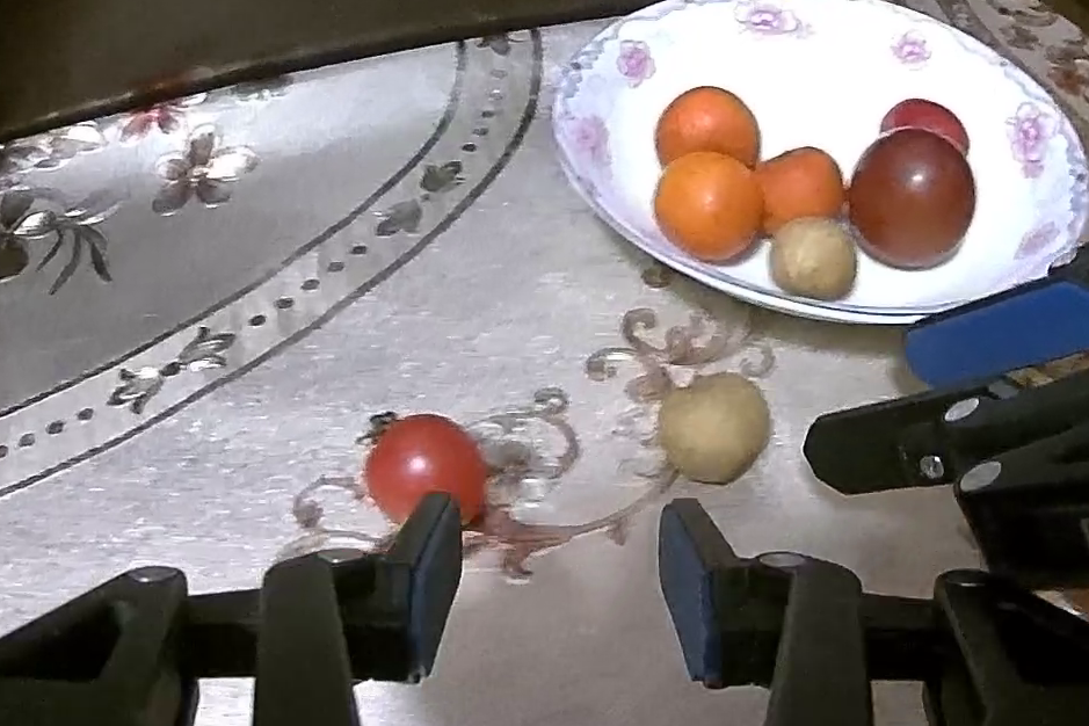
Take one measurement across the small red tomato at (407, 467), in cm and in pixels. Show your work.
Actual size ≈ 2.8 cm
Endpoints: (365, 465), (487, 471)
Size in the image = sqrt((487 - 365)^2 + (471 - 465)^2) = 122 px
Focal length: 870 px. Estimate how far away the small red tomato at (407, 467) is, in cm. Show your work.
Distance = focal length * actual size / size in the image = 870 * 2.8 / 122 = 20.0 cm
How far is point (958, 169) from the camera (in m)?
0.23
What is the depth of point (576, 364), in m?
0.24
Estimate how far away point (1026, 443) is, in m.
0.12
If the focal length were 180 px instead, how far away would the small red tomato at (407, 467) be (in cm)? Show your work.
Distance = focal length * actual size / size in the image = 180 * 2.8 / 122 = 4.1 cm
